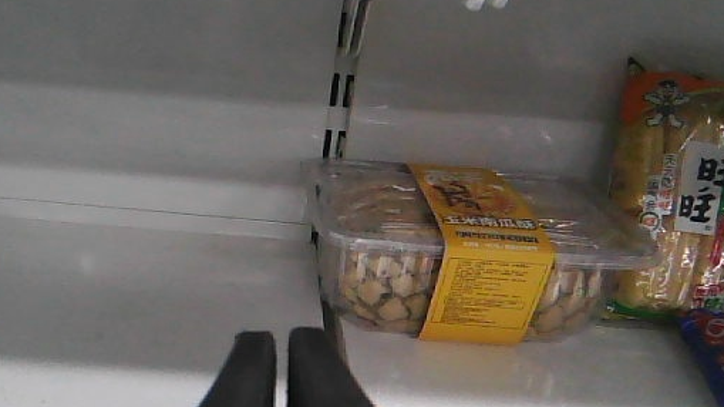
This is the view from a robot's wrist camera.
In this wrist-cam shot, is the yellow label @ (x=477, y=251) right of the fingers? -> yes
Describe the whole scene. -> A pale shelf holds a clear plastic container of small tan snack pieces with a yellow paper band around it. To its right is a bag of snacks with Chinese characters, with part of a blue item below it. The left side of the shelf is empty, and dark gripper fingers show at the bottom edge.
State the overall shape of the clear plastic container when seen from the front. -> Roughly rectangular with rounded corners
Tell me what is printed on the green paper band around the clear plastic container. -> The band is yellow, with printed dark text.
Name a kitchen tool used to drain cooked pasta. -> A colander
how far forward must the claw go to be level with the yellow label @ (x=477, y=251)
Roughly is fine. -> 13 inches
